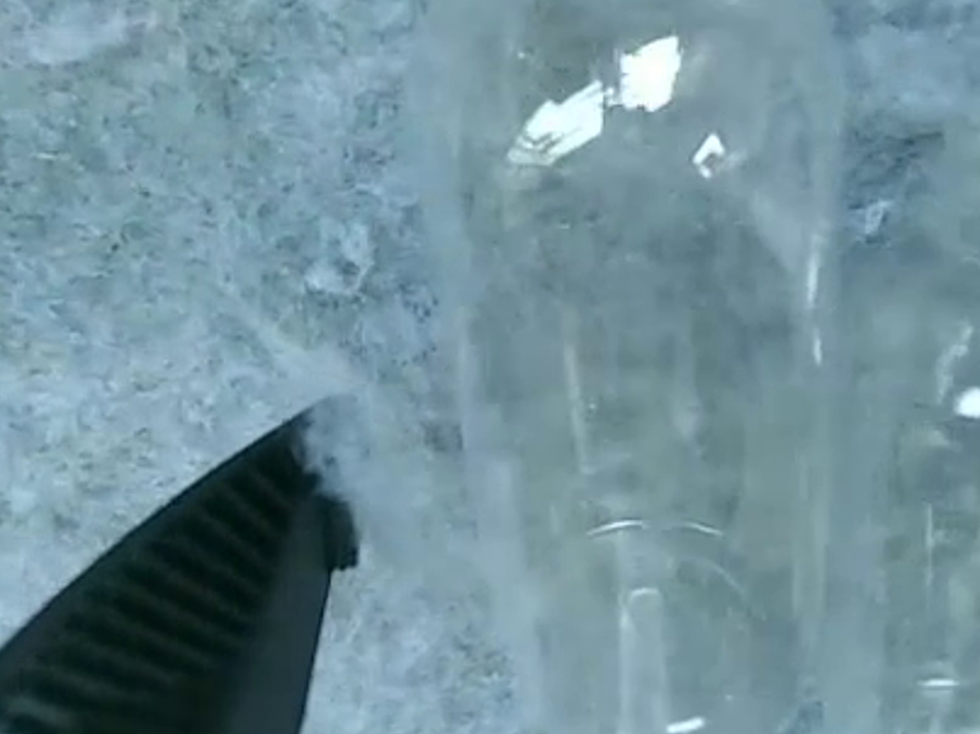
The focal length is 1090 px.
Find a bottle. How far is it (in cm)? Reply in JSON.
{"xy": [633, 108], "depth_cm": 11.5}
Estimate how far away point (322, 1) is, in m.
0.125
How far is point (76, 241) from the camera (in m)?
0.142
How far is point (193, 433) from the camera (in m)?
0.158
